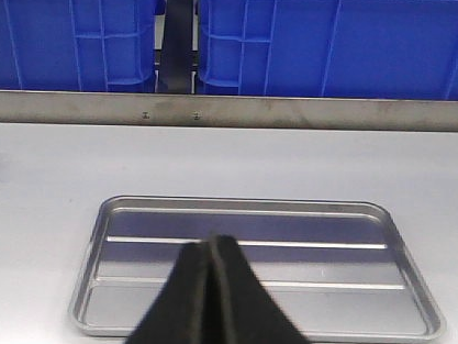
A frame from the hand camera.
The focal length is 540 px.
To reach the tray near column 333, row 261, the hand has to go right.
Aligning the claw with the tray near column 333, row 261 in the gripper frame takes 3.7 inches to the right and 6.3 inches down.
